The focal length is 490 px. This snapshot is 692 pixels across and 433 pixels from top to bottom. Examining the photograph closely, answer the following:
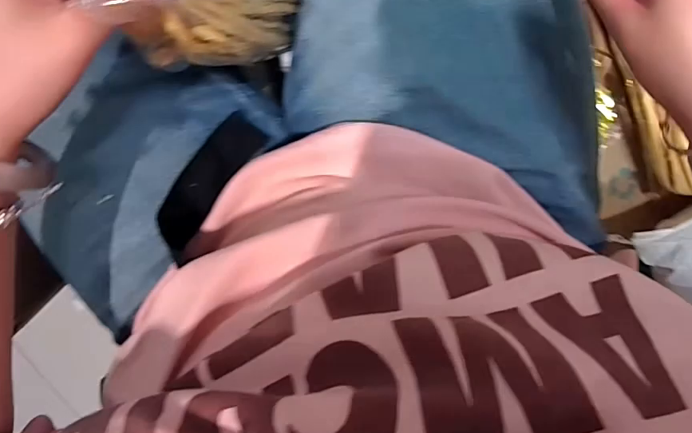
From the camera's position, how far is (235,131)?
13.14 inches

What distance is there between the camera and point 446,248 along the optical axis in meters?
0.193

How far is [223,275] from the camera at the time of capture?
218 millimetres

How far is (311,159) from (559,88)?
0.154 metres

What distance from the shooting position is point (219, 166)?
1.043ft

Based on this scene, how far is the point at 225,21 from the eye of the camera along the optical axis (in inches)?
8.86

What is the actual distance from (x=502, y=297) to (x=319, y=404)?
3.09 inches

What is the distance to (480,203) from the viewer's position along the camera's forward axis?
0.265 m

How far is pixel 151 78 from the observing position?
0.320m

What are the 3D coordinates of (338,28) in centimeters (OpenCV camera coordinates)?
(-0.2, -11.5, 28.5)

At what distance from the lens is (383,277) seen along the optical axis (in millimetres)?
188

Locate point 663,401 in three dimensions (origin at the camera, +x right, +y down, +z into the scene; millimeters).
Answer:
(96, 50, 115)

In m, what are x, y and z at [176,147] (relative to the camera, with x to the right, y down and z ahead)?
(-0.110, -0.047, 0.310)

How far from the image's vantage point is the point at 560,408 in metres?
0.115

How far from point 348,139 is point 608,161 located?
32.6cm
